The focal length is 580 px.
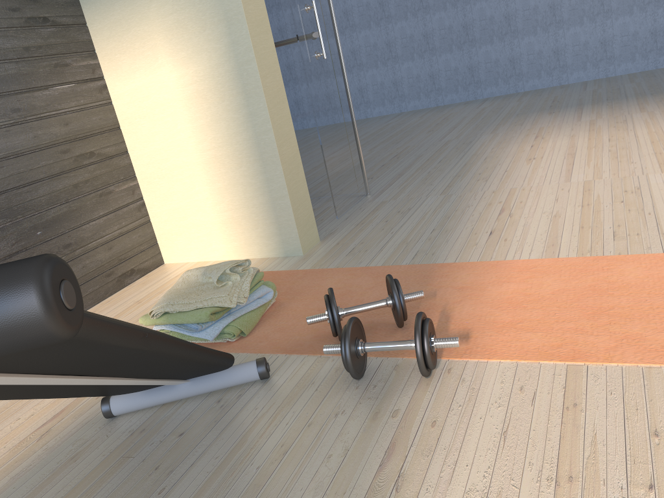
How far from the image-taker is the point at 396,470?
4.09 ft

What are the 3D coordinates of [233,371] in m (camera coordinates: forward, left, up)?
(1.70, 0.29, -0.36)

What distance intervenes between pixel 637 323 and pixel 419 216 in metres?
1.52

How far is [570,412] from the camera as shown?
51.3 inches

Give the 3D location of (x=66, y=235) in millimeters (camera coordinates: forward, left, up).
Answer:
(2626, 1213, 61)

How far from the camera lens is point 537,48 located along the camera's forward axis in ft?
22.3

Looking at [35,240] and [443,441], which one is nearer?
[443,441]

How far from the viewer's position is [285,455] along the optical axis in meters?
1.37

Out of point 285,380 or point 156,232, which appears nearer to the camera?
point 285,380

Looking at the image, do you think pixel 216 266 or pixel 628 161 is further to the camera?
pixel 628 161

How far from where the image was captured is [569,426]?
49.6 inches

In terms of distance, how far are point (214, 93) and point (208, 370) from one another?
156 centimetres

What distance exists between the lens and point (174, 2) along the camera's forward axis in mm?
2568

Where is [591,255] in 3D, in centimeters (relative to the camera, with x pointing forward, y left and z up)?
(208, -94, -2)

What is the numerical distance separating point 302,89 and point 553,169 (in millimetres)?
1584

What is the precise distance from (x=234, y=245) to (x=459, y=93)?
5.26 meters

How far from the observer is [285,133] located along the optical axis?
2.71 metres

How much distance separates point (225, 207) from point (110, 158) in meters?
0.63

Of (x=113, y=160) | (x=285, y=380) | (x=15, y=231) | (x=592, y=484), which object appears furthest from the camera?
(x=113, y=160)

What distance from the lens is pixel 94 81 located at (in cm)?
282

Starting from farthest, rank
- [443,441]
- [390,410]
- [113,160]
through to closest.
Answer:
[113,160] > [390,410] > [443,441]

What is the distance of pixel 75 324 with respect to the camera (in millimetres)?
525

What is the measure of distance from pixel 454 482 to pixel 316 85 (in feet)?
7.75
